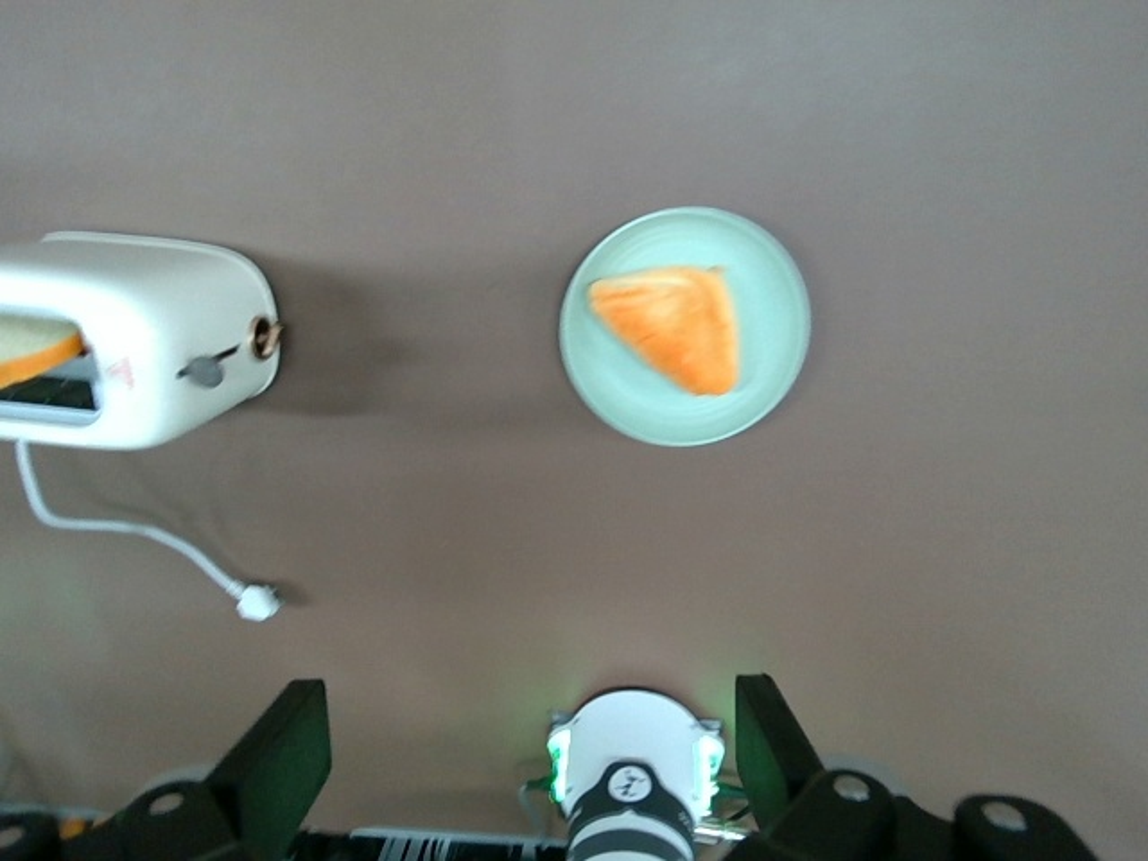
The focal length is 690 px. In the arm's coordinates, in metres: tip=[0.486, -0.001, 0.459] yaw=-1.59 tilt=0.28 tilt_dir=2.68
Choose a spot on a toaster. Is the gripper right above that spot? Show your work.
Toaster: at (153, 343)
Where the gripper would land: (635, 299)
Offset right in the image ≈ -0.325 m
Offset up in the image ≈ -0.005 m
Image right, in the arm's axes = (cos(yaw), sin(yaw)) = (cos(-1.59), sin(-1.59)) = (-0.019, -1.000)
Image up, in the arm's axes = (-sin(yaw), cos(yaw)) = (1.000, -0.019)
Move = offset right * image right + offset up * image up = -0.325 * (-0.019, -1.000) + (-0.005) * (1.000, -0.019) = (0.001, 0.325) m
New position = tip + move = (0.486, -0.001) + (0.001, 0.325) = (0.487, 0.324) m
Distance to move = sqrt(0.001^2 + 0.325^2) = 0.325 m
Lined up (within 0.02 m)? 0.325 >= 0.02, so no
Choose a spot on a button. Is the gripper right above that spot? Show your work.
Button: at (203, 373)
Where the gripper would land: (635, 299)
Offset right in the image ≈ -0.302 m
Offset up in the image ≈ -0.031 m
Image right, in the arm's axes = (cos(yaw), sin(yaw)) = (cos(-1.59), sin(-1.59)) = (-0.019, -1.000)
Image up, in the arm's axes = (-sin(yaw), cos(yaw)) = (1.000, -0.019)
Move = offset right * image right + offset up * image up = -0.302 * (-0.019, -1.000) + (-0.031) * (1.000, -0.019) = (-0.025, 0.303) m
New position = tip + move = (0.486, -0.001) + (-0.025, 0.303) = (0.461, 0.302) m
Distance to move = sqrt((-0.025)^2 + 0.303^2) = 0.304 m
Lined up (within 0.02 m)? 0.304 >= 0.02, so no
